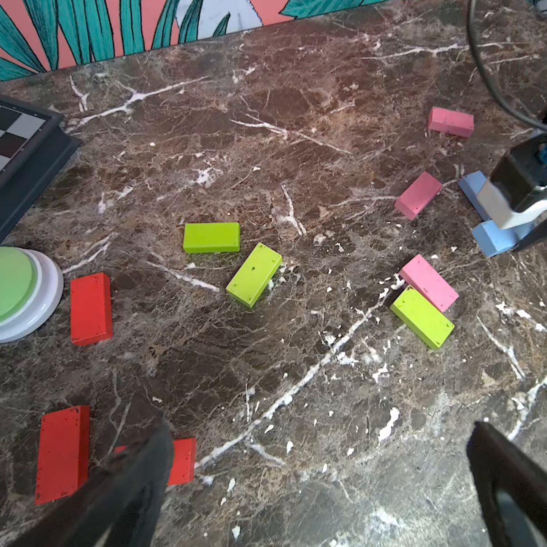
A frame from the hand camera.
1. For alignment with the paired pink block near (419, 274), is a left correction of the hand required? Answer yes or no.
No.
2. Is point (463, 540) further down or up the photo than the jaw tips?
In the photo, point (463, 540) appears further down.
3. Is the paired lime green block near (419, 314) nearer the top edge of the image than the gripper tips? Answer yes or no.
Yes.
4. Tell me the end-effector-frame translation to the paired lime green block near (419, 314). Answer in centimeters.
Move 10.4 cm to the right, 9.7 cm down and 19.9 cm forward.
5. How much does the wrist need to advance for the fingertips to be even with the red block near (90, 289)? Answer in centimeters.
Approx. 19.4 cm.
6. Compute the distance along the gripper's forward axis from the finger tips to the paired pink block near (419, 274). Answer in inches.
Around 9.2 in forward.
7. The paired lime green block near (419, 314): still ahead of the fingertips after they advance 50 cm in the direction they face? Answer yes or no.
No.
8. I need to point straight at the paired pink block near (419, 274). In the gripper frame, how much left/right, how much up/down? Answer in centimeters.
To line the gripper up with the paired pink block near (419, 274) in its own frame, it should move 11.0 cm to the right and 7.2 cm down.
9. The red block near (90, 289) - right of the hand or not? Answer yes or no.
No.
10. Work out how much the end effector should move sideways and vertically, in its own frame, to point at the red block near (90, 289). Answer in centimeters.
Aligning the claw with the red block near (90, 289) in the gripper's frame takes 22.2 cm to the left and 6.7 cm down.
